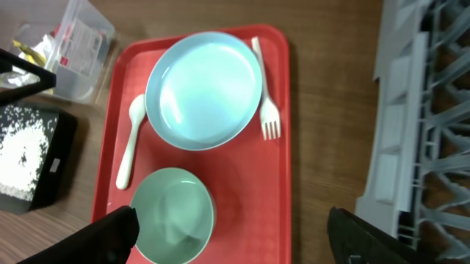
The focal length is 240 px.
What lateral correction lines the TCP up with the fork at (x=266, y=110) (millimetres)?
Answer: 45 mm right
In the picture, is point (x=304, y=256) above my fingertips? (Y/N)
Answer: N
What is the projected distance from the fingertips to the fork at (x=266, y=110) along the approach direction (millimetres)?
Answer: about 242 mm
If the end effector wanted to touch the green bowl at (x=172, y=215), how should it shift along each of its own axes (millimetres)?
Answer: 88 mm left; 183 mm down; 190 mm forward
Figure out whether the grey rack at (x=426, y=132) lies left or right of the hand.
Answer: right
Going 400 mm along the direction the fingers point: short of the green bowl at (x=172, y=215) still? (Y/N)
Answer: N
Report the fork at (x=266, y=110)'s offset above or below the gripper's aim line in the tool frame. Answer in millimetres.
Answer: 40 mm down
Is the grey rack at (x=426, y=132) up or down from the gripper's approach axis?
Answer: down
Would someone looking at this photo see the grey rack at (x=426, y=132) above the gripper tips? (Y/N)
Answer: Y
